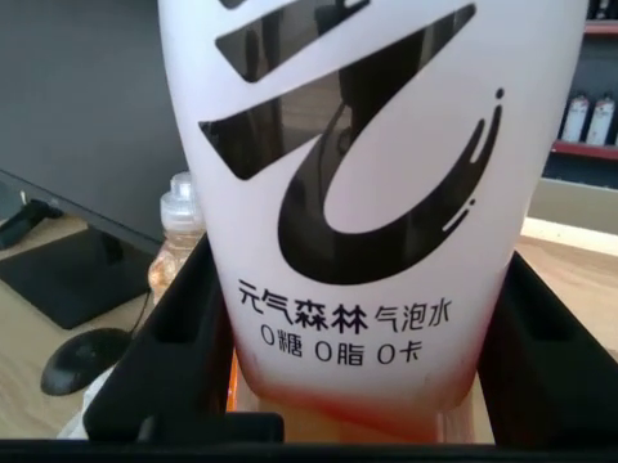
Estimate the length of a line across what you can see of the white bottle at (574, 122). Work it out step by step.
Actual size ≈ 19.5 cm
Edge pixels: (570, 142), (581, 92)
Size in the image = √((581 − 570)² + (142 − 92)²) = 51 px
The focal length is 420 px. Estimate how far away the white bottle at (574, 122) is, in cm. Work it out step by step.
Distance = focal length × actual size / size in the image = 420 × 19.5 / 51 = 160.6 cm
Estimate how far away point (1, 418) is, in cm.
36.5
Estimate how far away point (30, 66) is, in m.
0.528
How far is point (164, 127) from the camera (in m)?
0.390
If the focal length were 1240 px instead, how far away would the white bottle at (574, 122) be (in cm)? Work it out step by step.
Distance = focal length × actual size / size in the image = 1240 × 19.5 / 51 = 474.1 cm
